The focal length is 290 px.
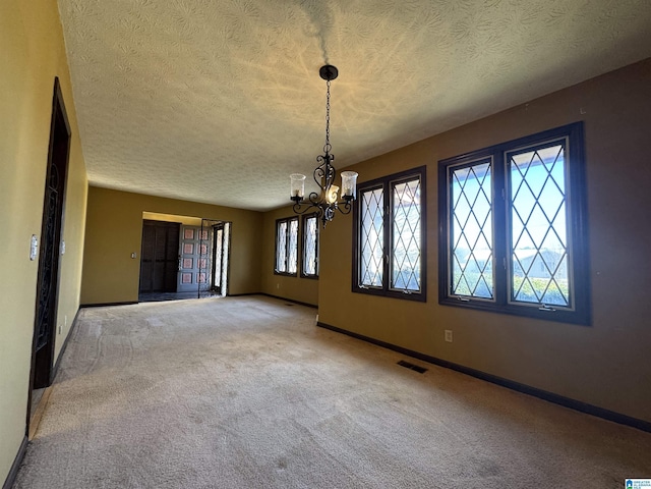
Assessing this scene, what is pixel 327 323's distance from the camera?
14.8ft

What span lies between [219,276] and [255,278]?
116cm

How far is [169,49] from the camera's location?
200cm

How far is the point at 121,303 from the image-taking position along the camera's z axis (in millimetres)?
6180

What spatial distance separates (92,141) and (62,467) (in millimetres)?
3633

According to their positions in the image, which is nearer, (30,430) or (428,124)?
(30,430)

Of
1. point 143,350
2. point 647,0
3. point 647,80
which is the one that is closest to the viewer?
point 647,0

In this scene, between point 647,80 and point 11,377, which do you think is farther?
point 647,80

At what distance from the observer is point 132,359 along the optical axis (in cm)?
302

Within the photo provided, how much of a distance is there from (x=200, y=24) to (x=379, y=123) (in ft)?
6.02

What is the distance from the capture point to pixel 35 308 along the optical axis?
5.65 feet

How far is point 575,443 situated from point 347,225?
10.4 ft

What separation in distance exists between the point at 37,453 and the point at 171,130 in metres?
2.99

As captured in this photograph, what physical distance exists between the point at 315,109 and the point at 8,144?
2207mm

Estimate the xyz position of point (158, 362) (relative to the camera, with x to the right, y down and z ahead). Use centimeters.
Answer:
(-172, 121, 295)

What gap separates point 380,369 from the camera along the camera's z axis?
9.52 feet

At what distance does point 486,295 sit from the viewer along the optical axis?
278 centimetres

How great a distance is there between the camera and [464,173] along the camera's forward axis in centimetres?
305

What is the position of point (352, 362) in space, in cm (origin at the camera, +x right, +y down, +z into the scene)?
(29, 126, 308)

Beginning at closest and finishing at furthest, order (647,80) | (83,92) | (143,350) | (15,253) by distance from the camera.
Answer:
1. (15,253)
2. (647,80)
3. (83,92)
4. (143,350)

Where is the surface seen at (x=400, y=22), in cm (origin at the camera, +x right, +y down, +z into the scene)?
(46, -135, 175)

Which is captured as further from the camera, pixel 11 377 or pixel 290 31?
pixel 290 31

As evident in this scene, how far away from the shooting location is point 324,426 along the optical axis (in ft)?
6.24
